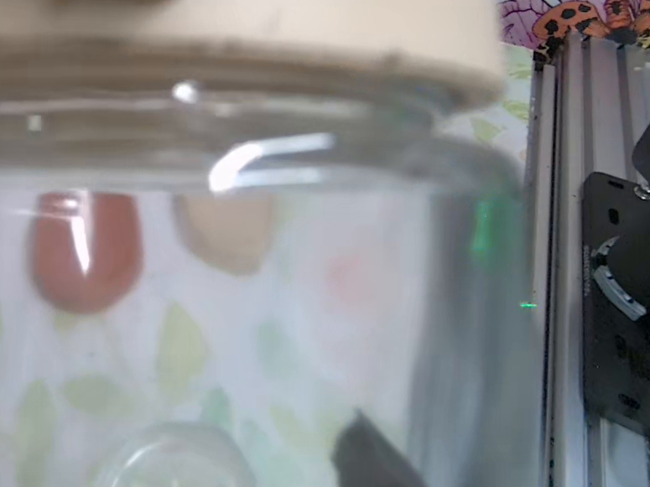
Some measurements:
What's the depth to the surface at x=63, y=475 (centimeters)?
Roughly 7.6 centimeters from the viewpoint.

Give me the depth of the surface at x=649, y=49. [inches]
It's about 27.1 inches away.

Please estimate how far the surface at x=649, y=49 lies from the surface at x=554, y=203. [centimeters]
approx 26.5 centimeters

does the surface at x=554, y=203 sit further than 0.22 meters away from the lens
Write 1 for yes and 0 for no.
1

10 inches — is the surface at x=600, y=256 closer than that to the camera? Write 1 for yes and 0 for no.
0

